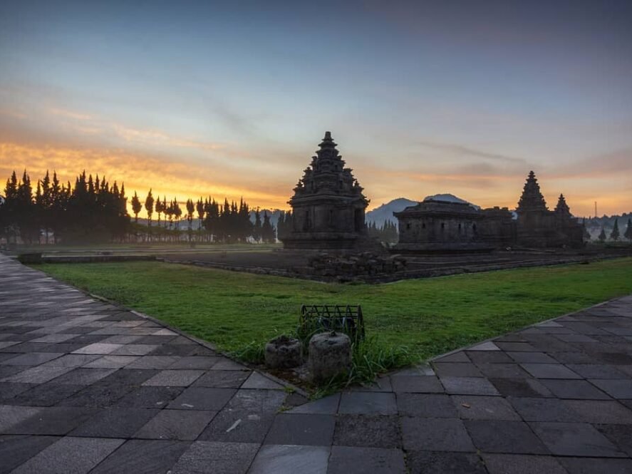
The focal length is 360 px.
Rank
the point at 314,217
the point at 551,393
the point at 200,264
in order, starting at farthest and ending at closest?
the point at 314,217 > the point at 200,264 > the point at 551,393

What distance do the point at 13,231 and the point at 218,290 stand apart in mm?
79716

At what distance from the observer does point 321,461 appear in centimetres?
297

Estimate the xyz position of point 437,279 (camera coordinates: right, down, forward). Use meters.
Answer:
(5.84, 2.04, 16.86)

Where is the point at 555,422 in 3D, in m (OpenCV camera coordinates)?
(2.42, 1.87, 3.51)

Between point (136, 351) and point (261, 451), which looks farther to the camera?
point (136, 351)

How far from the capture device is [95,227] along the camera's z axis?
6800 cm

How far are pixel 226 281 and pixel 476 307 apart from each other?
1026 centimetres

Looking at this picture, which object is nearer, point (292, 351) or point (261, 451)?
point (261, 451)

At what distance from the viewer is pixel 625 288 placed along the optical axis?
12492 millimetres

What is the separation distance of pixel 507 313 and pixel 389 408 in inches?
235

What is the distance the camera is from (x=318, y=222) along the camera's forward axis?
36454 mm

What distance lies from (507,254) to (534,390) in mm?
34923

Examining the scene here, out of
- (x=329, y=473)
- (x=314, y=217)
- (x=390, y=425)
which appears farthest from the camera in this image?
(x=314, y=217)

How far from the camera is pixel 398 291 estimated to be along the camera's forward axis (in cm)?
1263

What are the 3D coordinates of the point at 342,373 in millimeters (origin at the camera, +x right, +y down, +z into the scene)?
(344, 1735, 4548)

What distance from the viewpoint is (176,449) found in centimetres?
320

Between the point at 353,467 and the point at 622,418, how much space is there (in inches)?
115

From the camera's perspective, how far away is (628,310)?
879 centimetres

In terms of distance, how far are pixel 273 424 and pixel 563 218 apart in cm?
6495

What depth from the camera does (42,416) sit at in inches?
150

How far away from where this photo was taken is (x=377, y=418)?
12.0 ft
